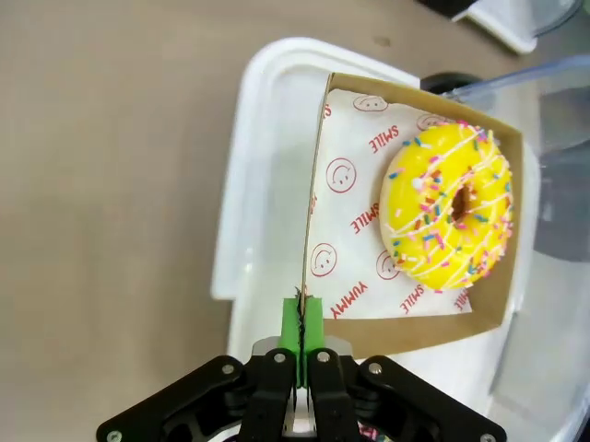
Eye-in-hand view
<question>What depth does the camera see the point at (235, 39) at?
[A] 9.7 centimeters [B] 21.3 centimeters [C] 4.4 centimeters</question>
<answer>[B] 21.3 centimeters</answer>
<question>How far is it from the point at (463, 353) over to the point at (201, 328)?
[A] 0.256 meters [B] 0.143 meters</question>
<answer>[A] 0.256 meters</answer>
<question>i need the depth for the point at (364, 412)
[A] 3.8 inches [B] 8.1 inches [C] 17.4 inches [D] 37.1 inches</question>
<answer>[A] 3.8 inches</answer>
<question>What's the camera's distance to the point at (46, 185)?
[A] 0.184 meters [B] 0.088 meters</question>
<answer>[A] 0.184 meters</answer>
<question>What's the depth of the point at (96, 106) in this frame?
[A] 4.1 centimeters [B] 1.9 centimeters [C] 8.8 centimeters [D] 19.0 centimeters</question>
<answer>[D] 19.0 centimeters</answer>
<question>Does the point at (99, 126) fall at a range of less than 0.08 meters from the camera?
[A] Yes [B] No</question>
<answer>[B] No</answer>
